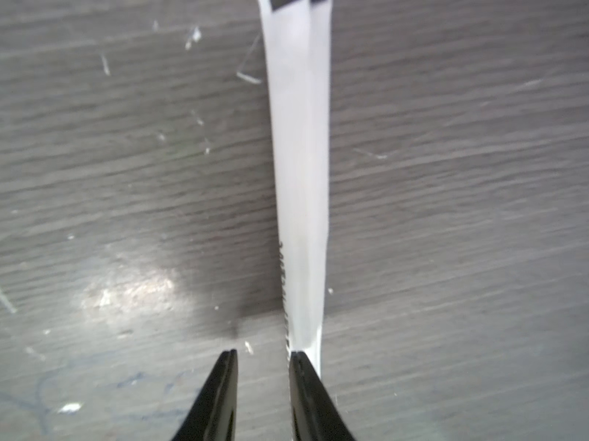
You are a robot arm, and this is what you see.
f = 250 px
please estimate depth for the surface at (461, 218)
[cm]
About 10.6 centimetres from the camera.
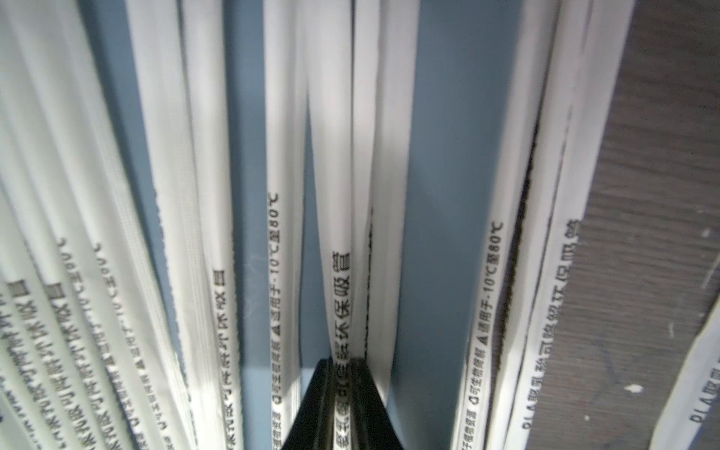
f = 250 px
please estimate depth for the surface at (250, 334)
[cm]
About 9.7 centimetres from the camera.
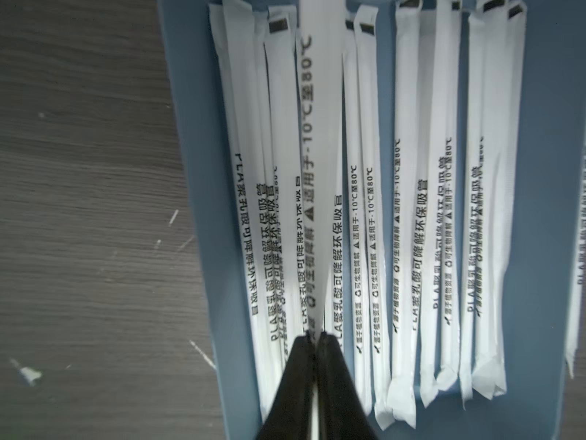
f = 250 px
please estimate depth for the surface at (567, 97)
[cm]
About 11.4 centimetres from the camera.
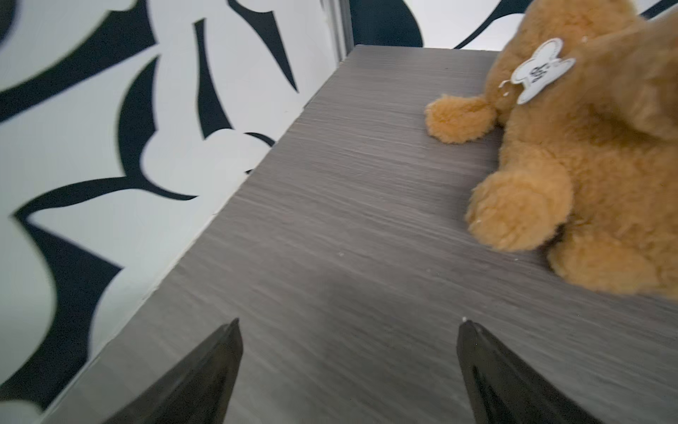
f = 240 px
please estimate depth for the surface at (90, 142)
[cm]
About 19.9 centimetres from the camera.
